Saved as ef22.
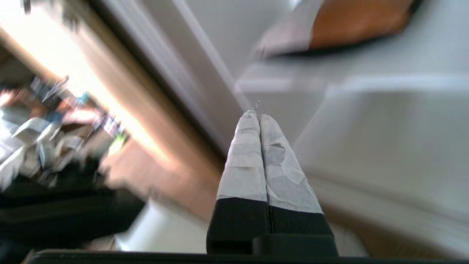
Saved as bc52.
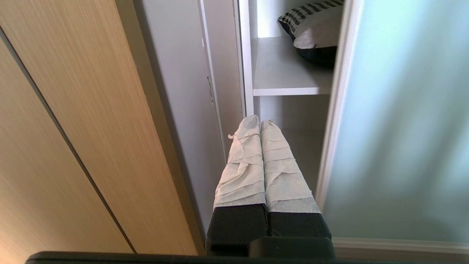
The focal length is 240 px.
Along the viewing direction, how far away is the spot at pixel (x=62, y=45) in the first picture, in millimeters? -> 873 millimeters
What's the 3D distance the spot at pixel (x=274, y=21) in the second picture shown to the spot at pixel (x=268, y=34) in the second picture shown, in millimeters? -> 46 millimeters
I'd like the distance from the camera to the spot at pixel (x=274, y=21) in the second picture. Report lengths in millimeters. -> 797 millimeters
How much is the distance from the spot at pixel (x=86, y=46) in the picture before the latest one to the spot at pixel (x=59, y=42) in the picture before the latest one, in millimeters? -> 218 millimeters
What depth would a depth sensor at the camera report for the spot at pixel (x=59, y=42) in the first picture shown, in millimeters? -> 869 millimeters
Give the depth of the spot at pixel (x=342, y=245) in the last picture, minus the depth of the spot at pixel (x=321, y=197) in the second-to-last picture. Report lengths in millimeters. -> -136 millimeters
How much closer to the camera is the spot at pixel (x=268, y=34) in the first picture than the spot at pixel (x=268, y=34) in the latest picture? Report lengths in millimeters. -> 110 millimeters
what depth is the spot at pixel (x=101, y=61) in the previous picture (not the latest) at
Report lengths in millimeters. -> 792 millimeters
